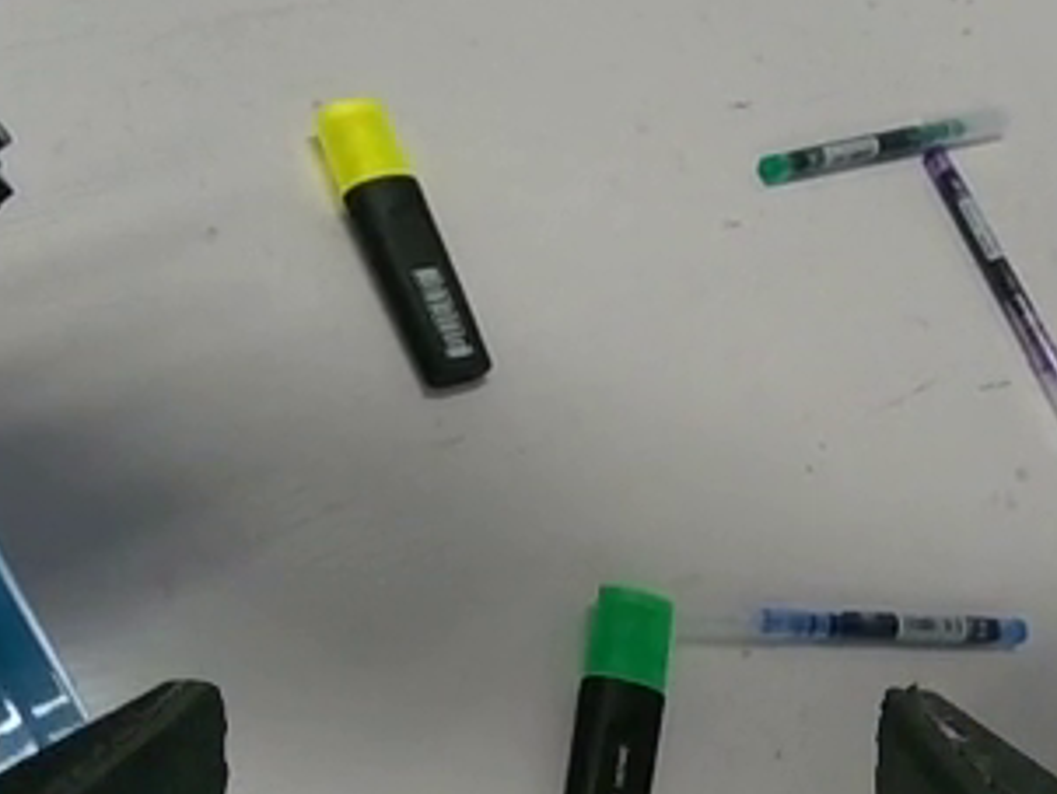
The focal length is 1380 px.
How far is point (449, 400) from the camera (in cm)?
45.4
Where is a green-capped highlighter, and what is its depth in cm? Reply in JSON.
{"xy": [631, 631], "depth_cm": 43.0}
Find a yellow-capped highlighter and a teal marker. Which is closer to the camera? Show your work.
Yellow-capped highlighter: at (390, 215), depth ≈ 45.4 cm
Teal marker: at (988, 124), depth ≈ 62.1 cm
Depths: 45.4 < 62.1
Closer to the camera: yellow-capped highlighter
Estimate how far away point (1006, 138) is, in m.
0.622
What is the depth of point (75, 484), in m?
0.395
